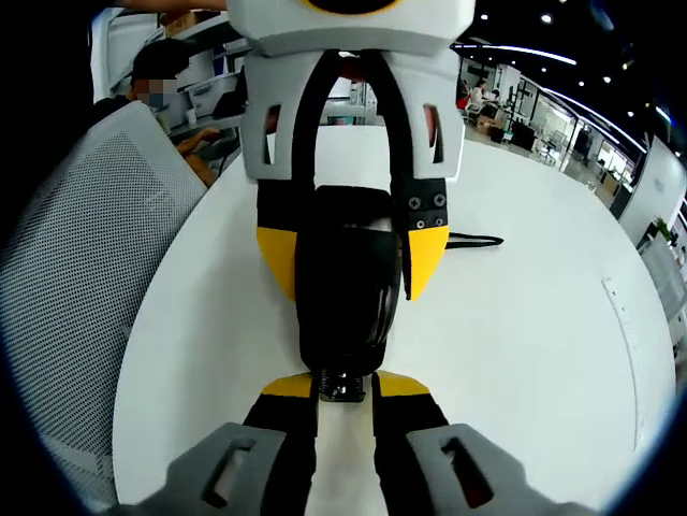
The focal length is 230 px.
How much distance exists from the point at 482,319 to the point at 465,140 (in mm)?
492

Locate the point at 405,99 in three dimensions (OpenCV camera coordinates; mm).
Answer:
(24, -69, 73)

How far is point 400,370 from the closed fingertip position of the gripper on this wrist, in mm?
29

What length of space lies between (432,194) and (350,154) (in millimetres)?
272

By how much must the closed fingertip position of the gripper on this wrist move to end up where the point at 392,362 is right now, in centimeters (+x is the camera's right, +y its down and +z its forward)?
(2.3, -0.2, 0.4)

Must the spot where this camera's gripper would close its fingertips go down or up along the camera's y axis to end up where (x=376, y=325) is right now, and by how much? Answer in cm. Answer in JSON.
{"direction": "up", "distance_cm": 3.8}

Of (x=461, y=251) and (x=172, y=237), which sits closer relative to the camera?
(x=461, y=251)

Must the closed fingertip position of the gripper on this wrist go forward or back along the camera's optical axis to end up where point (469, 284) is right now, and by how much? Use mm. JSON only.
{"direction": "forward", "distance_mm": 42}

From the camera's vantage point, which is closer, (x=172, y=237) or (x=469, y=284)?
(x=469, y=284)

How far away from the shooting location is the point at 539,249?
0.656 ft

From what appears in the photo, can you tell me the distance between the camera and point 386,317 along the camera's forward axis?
0.091m

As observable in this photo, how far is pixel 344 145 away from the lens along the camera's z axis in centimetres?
35.1

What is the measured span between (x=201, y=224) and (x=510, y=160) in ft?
2.034

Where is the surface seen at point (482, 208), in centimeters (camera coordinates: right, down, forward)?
(16.9, -7.3, 24.3)

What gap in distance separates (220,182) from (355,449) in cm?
34.6

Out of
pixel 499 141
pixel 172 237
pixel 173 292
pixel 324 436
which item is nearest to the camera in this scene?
pixel 324 436

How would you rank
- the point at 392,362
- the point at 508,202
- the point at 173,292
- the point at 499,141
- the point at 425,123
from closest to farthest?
the point at 425,123, the point at 392,362, the point at 173,292, the point at 508,202, the point at 499,141

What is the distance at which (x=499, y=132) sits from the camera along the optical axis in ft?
9.324

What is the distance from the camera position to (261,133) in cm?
8.2

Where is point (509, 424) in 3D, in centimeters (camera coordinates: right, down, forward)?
(10.7, 10.5, 9.3)

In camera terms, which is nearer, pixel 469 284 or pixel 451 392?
pixel 451 392

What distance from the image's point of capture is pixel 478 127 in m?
3.012

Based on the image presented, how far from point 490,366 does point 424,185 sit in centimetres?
12.6

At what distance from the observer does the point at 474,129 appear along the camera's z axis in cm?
317.3

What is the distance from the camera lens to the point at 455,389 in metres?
0.115

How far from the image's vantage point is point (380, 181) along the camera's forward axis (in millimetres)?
269
